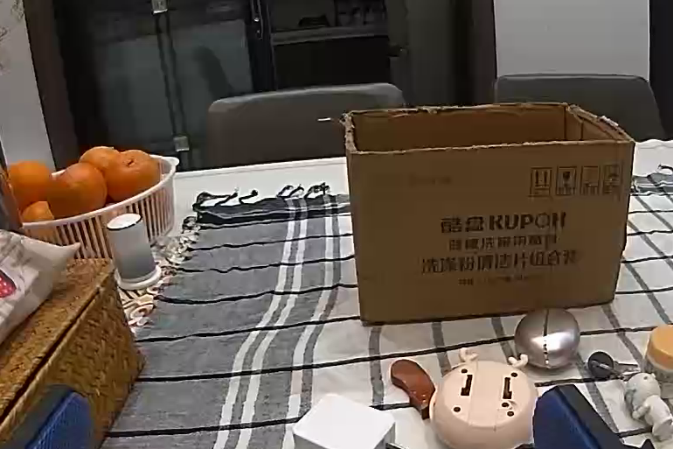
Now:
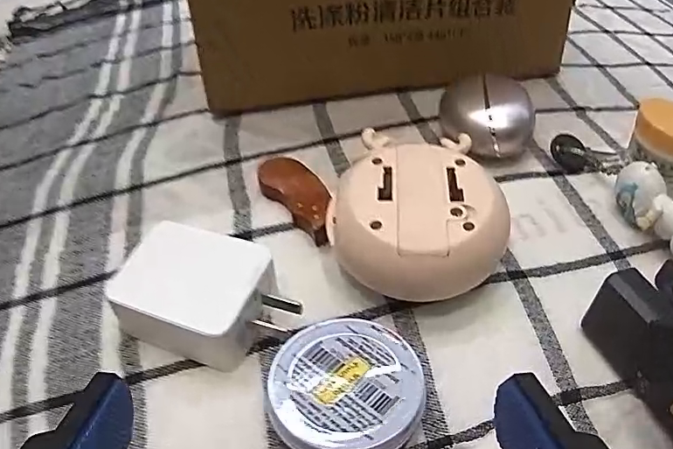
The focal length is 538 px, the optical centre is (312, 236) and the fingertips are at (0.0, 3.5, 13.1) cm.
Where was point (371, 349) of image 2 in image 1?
out of view
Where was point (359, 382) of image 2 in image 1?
out of view
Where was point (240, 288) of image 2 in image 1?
[374, 437]
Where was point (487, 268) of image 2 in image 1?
[519, 440]
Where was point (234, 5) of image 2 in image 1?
[385, 254]
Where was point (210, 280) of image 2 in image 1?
[356, 430]
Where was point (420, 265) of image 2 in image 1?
[479, 434]
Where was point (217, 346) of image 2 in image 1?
out of view
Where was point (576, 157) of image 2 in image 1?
[603, 369]
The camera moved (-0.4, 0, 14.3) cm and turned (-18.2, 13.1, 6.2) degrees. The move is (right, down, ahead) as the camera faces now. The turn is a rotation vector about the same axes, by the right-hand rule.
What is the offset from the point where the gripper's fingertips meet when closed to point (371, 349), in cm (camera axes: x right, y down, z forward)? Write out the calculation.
Match in image 1: out of view, so can't triangulate
Estimated depth ≈ 16.7 cm
Right of the camera = (x - centre x) · depth / focal length = (371 - 312) · 16.7 / 538 = 1.8 cm
Down from the camera = (y - centre y) · depth / focal length = (349 - 236) · 16.7 / 538 = 3.5 cm
From the fingertips = (right, down, depth) - fingertips = (1.8, 3.5, 16.7) - (0.0, 3.5, 13.1) = (1.8, 0.0, 3.6) cm
Would the fingertips close on that exact spot? no
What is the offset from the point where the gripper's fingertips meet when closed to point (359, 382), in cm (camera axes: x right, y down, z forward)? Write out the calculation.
Match in image 1: out of view, so can't triangulate
Estimated depth ≈ 15.9 cm
Right of the camera ≈ 1.4 cm
Down from the camera ≈ 4.5 cm
From the fingertips = (right, down, depth) - fingertips = (1.4, 4.5, 15.9) - (0.0, 3.5, 13.1) = (1.4, 1.0, 2.8) cm
Would the fingertips close on that exact spot? no
